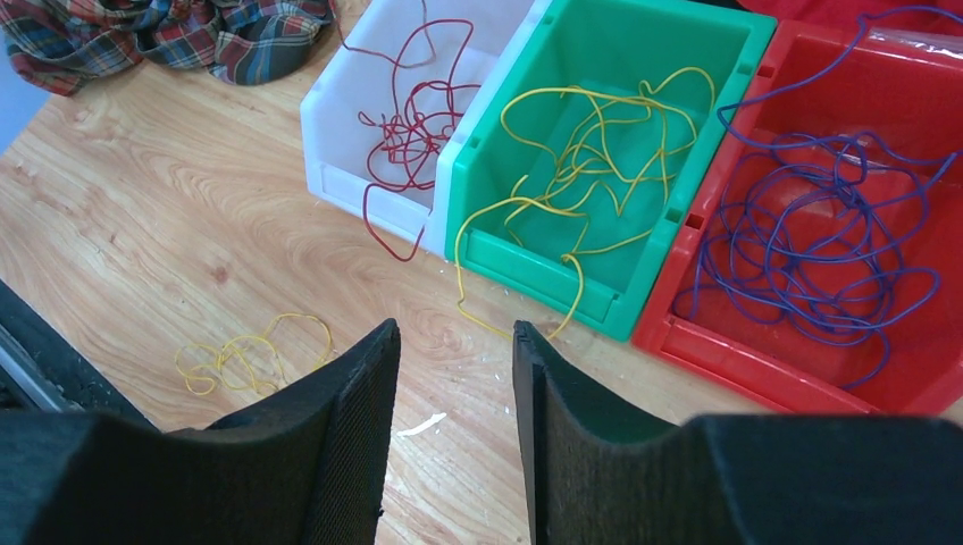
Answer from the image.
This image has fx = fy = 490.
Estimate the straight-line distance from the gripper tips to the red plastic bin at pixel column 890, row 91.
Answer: 254 millimeters
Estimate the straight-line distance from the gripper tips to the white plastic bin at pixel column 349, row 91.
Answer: 243 millimeters
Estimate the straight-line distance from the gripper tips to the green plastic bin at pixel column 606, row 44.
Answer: 246 millimeters
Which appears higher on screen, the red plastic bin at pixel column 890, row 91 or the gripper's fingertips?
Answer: the red plastic bin at pixel column 890, row 91
